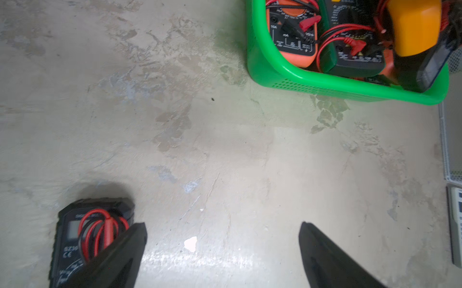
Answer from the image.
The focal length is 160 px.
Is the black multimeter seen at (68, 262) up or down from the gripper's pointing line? down
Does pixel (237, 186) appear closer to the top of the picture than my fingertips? yep
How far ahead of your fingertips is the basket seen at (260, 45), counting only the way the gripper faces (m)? 0.138m
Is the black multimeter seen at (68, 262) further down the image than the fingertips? yep
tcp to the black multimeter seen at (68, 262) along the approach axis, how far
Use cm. 2.8cm
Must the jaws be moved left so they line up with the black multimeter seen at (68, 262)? yep
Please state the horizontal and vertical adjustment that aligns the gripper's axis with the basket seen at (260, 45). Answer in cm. right by 3.9cm; up by 9.5cm
